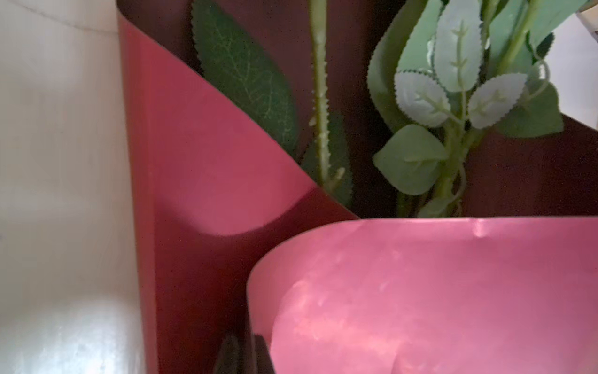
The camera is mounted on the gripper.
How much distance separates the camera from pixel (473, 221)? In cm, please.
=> 11.3
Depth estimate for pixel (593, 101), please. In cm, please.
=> 53.2
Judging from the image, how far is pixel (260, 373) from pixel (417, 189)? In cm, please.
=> 11.2
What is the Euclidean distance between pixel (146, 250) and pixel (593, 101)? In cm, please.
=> 65.5
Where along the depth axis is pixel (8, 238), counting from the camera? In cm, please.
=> 7.4
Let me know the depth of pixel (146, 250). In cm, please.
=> 9.5
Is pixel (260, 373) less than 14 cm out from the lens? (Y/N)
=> Y.
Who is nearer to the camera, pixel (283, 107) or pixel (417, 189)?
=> pixel (283, 107)
